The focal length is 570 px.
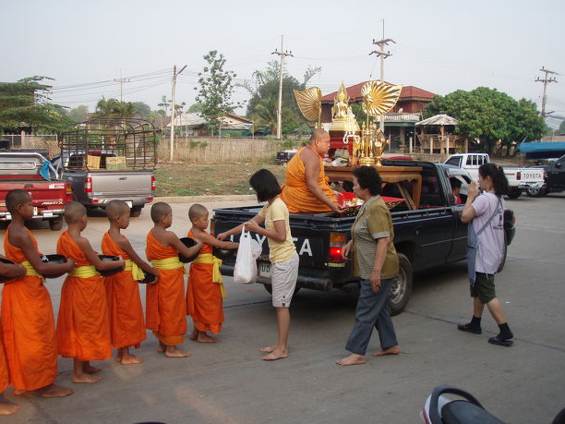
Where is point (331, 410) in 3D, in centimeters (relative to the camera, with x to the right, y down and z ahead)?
(35, 141, 401)

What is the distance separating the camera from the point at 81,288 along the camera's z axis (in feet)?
14.4

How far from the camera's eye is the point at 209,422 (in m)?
3.81

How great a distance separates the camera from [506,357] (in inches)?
202

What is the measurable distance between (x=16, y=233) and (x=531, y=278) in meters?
7.25

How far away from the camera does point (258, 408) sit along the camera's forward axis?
4022 millimetres

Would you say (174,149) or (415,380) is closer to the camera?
(415,380)

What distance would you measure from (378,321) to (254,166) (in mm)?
29869

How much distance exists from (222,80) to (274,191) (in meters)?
44.9

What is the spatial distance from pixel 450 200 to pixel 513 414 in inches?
167

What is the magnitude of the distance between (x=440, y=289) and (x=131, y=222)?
27.2ft

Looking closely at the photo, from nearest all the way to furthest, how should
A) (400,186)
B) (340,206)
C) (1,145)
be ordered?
(340,206), (400,186), (1,145)

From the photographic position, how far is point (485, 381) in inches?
180

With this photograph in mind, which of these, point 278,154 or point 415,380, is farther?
point 278,154

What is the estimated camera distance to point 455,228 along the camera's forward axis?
7.56 metres

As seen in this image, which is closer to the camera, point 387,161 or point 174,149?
point 387,161

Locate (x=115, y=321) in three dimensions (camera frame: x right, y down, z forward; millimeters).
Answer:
(-1383, 912, 4700)

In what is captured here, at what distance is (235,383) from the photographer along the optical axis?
4.48 metres

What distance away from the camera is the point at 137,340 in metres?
4.80

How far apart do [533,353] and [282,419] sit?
273 cm

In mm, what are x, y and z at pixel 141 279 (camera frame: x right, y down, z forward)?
(-1208, 578, 4857)

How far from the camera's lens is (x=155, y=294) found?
5054 millimetres

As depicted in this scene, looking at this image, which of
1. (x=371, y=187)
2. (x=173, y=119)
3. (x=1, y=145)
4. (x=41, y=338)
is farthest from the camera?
(x=173, y=119)
